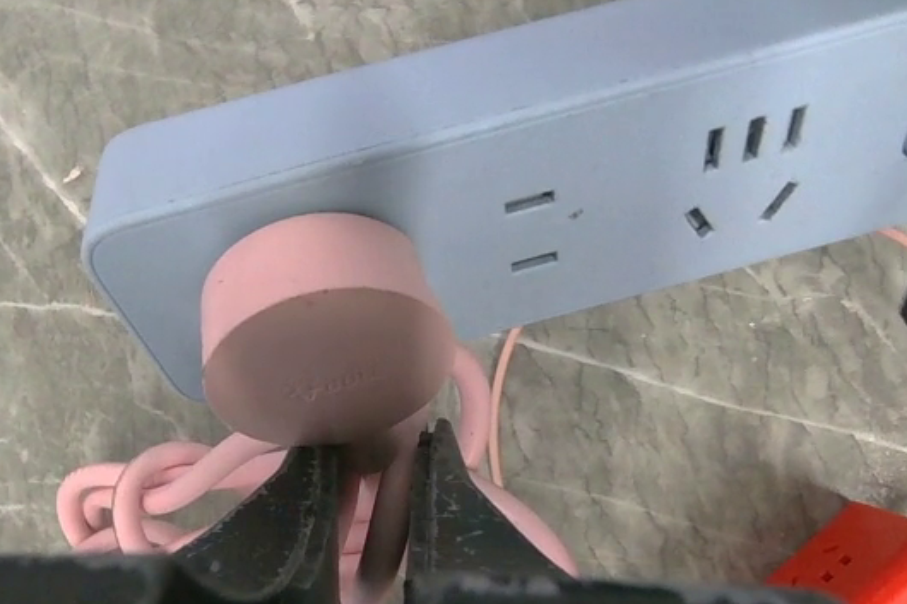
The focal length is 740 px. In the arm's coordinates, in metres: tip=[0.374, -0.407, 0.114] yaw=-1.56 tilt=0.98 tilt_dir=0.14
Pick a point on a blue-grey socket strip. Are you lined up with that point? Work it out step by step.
Blue-grey socket strip: pixel (658, 118)
Going straight down, the gripper lands at: (392, 431)
Error right in the picture ≈ 0.047 m
Error up in the picture ≈ 0.045 m
Picture right, in the arm's axes = (cos(yaw), sin(yaw)) = (cos(-1.56), sin(-1.56)) = (0.011, -1.000)
Picture up, in the arm's axes = (-sin(yaw), cos(yaw)) = (1.000, 0.011)
Move = error right * picture right + error up * picture up = 0.047 * (0.011, -1.000) + 0.045 * (1.000, 0.011) = (0.046, -0.047) m
Target = tip + move = (0.374, -0.407) + (0.046, -0.047) = (0.420, -0.454) m
Length of the move = sqrt(0.046^2 + (-0.047)^2) = 0.066 m
Lined up (within 0.02 m)? 0.066 >= 0.02, so no
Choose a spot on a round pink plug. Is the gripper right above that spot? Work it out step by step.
Round pink plug: pixel (324, 334)
Going straight down, the gripper lands at: (392, 431)
Error right in the picture ≈ 0.004 m
Error up in the picture ≈ 0.015 m
Picture right, in the arm's axes = (cos(yaw), sin(yaw)) = (cos(-1.56), sin(-1.56)) = (0.011, -1.000)
Picture up, in the arm's axes = (-sin(yaw), cos(yaw)) = (1.000, 0.011)
Move = error right * picture right + error up * picture up = 0.004 * (0.011, -1.000) + 0.015 * (1.000, 0.011) = (0.015, -0.004) m
Target = tip + move = (0.374, -0.407) + (0.015, -0.004) = (0.389, -0.411) m
Length of the move = sqrt(0.015^2 + (-0.004)^2) = 0.016 m
Lined up (within 0.02 m)? 0.016 < 0.02, so yes
